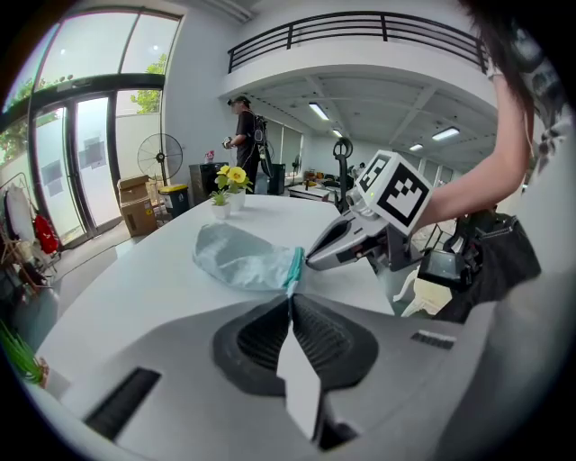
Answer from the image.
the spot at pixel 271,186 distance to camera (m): 4.17
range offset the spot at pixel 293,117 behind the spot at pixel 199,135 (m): 1.95
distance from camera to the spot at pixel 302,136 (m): 4.70
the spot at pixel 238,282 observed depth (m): 0.18
